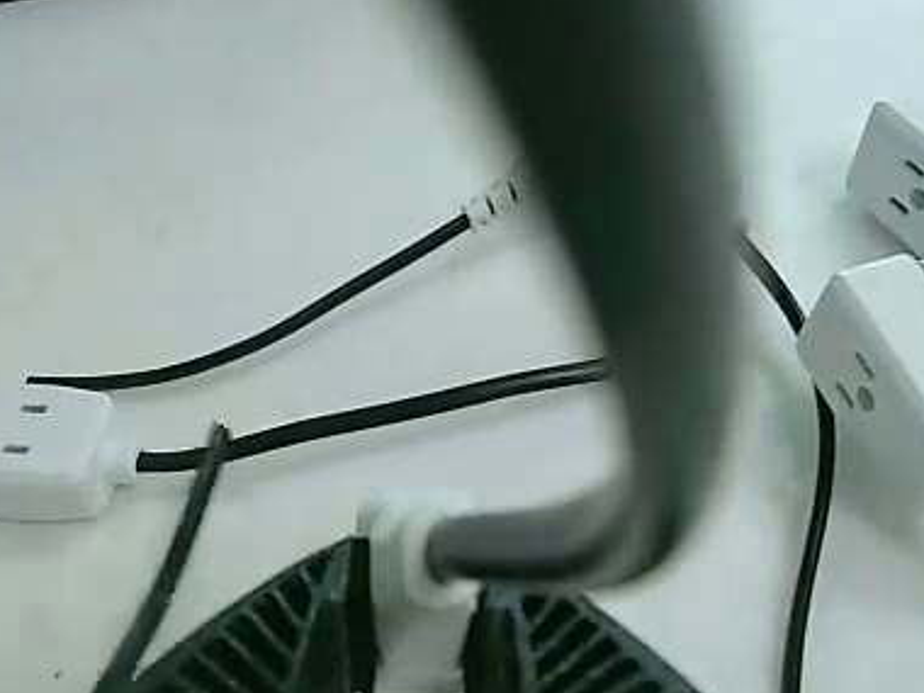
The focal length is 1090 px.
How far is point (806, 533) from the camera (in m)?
0.240
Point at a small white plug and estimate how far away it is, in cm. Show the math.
Position in the image: (18, 455)
Opposite edges: (15, 387), (15, 519)
Size in pixels = 519 - 387 = 132 px
Physical size ≈ 3.1 cm
Distance from the camera = focal length * physical size / size in pixels = 1090 * 3.1 / 132 = 25.6 cm
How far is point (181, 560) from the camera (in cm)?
25.2
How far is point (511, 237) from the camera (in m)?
0.302
